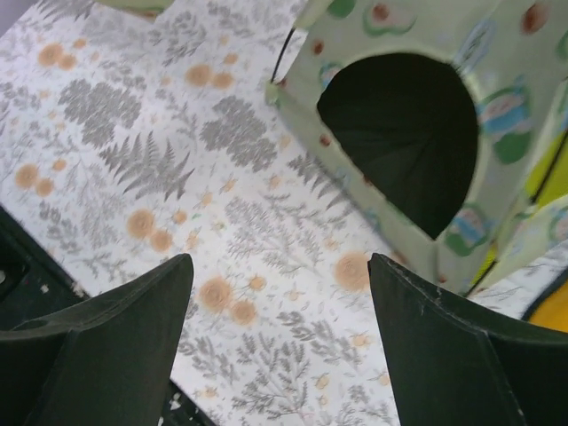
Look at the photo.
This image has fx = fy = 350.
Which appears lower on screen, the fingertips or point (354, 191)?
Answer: The fingertips are lower in the picture.
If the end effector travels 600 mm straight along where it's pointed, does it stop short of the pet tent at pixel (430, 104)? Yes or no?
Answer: No.
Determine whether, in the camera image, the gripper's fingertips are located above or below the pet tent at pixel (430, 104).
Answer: In the camera image, the gripper's fingertips are below the pet tent at pixel (430, 104).
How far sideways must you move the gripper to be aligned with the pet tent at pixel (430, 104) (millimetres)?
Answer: Seen from the wrist camera, the pet tent at pixel (430, 104) is offset from the fingertips by 191 mm right.
